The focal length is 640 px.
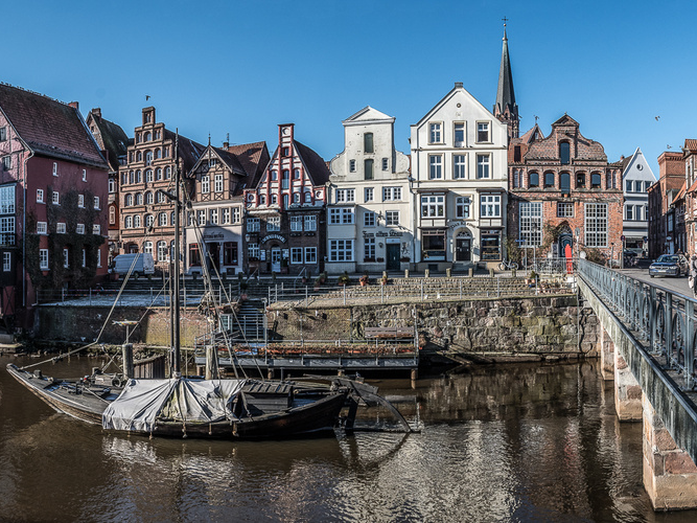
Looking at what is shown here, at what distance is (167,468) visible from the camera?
61.4 feet

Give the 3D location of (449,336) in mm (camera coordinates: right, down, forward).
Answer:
(5292, 3888, 33216)

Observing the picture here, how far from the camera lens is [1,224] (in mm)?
43145

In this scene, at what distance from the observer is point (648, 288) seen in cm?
1041

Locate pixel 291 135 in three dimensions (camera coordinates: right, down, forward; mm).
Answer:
(-4535, -10000, 50875)

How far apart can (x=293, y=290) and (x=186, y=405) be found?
720 inches

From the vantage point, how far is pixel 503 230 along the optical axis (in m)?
48.9

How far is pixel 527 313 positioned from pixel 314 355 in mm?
12003

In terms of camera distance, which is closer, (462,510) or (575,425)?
(462,510)

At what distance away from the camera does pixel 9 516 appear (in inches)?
611

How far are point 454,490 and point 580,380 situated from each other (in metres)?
13.9

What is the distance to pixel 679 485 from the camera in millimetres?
13861

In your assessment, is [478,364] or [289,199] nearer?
[478,364]

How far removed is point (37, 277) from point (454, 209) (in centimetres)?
2995

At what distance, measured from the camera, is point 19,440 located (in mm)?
21297

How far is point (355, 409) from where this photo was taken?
69.1 feet

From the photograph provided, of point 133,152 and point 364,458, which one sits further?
point 133,152

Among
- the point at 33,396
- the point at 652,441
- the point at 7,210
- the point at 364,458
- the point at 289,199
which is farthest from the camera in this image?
the point at 289,199

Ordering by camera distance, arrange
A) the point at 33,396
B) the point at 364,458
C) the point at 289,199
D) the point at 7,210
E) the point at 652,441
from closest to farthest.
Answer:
the point at 652,441 → the point at 364,458 → the point at 33,396 → the point at 7,210 → the point at 289,199

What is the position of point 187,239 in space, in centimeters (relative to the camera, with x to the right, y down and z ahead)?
(-1373, -192, 5490)

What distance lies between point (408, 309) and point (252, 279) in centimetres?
1377

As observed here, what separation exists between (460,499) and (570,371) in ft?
52.7

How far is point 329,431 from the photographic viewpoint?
21009 mm
